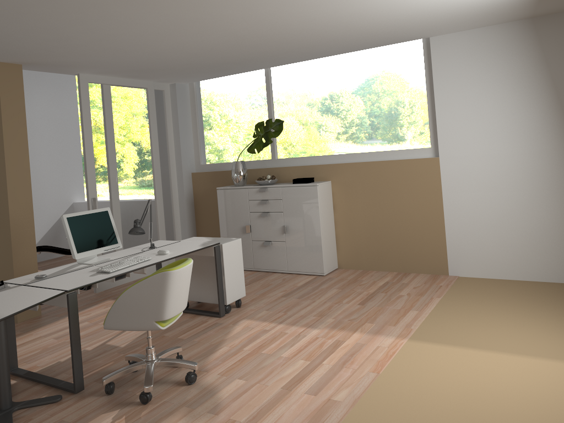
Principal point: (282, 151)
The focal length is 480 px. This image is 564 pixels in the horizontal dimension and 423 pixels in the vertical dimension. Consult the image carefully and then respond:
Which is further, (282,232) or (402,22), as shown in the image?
(282,232)

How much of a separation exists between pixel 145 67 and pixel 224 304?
291 centimetres

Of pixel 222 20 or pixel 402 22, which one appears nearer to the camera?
pixel 222 20

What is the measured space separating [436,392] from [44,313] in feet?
13.5

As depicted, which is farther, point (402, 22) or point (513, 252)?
point (513, 252)

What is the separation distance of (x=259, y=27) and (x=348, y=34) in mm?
1034

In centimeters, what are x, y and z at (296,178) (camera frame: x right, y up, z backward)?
(19, -34, -628)

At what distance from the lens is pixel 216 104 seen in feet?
23.1

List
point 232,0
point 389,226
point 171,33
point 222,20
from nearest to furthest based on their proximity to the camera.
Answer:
point 232,0
point 222,20
point 171,33
point 389,226

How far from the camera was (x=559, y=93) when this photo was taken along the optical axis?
15.5ft

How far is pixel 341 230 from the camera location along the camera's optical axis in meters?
5.98

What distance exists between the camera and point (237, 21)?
4112mm

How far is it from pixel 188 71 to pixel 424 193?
328 cm

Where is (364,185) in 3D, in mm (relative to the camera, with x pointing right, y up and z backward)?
(985, -404, -5798)

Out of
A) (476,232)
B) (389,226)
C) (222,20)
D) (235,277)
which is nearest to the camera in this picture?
(222,20)

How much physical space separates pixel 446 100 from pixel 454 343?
266 cm

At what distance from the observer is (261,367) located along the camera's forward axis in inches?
134

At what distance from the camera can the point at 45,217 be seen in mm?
8230

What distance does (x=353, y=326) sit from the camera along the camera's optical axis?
402 centimetres

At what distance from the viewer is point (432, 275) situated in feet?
17.6

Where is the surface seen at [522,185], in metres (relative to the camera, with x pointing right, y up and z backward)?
(2.44, -0.35, -4.91)

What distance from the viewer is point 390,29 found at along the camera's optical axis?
4.82m

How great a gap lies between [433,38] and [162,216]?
4.22 m
